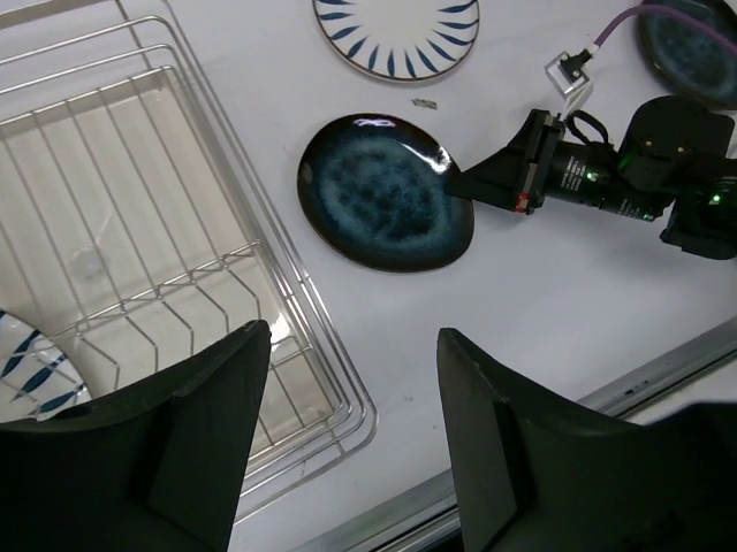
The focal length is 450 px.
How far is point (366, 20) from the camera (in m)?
0.527
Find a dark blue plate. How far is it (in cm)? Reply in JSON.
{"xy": [374, 173], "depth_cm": 49.7}
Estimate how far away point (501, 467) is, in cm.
7.7
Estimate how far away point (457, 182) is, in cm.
49.1
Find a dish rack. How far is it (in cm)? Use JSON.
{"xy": [144, 240], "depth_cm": 43.0}
